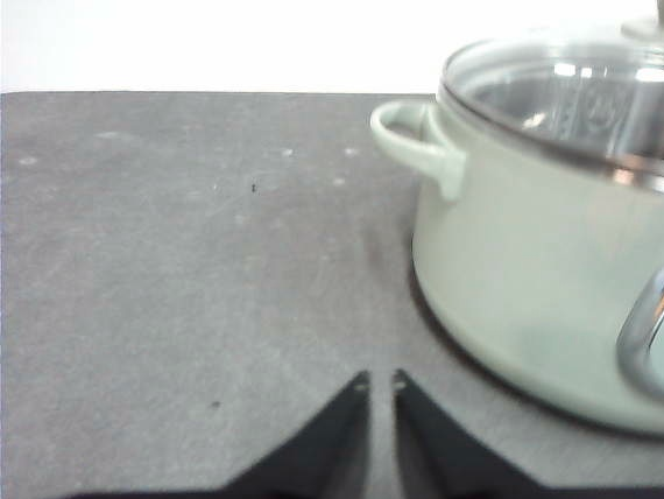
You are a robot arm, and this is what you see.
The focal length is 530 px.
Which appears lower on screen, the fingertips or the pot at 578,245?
The fingertips.

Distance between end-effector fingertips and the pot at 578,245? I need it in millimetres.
118 millimetres.

